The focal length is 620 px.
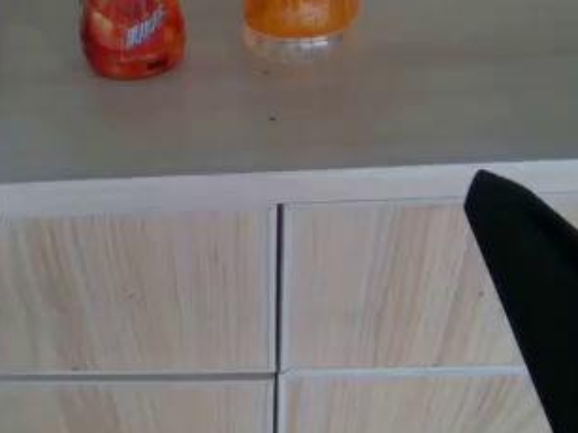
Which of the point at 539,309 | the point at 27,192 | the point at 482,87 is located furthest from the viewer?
the point at 482,87

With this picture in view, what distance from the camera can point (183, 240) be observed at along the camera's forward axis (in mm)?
307

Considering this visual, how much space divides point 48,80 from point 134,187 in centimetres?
12.0

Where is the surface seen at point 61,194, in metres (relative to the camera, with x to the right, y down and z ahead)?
(-0.108, -0.010, 0.280)

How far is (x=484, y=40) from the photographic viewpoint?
39.3 centimetres

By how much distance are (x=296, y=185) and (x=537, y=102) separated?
13.8 cm

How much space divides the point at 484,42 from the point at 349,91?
0.103 metres

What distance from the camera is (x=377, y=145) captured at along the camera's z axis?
30.5 centimetres

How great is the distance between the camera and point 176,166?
286 millimetres

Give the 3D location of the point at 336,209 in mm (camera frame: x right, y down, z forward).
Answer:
(21, -3, 304)

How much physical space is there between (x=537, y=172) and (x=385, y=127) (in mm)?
71

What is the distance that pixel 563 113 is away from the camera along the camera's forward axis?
330 mm

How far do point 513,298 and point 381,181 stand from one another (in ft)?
0.604

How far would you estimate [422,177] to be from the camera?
298mm

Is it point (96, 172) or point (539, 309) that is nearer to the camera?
point (539, 309)

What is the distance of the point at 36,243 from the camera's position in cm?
30.2

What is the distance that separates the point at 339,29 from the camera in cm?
36.2

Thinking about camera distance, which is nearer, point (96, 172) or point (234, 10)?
point (96, 172)

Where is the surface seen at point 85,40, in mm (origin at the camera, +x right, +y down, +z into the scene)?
(-117, -102, 343)

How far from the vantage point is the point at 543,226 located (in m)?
0.112

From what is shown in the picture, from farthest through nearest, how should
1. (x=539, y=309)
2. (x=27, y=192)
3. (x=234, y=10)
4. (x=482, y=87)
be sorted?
(x=234, y=10) > (x=482, y=87) > (x=27, y=192) > (x=539, y=309)

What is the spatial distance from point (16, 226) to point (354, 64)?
21.0 centimetres
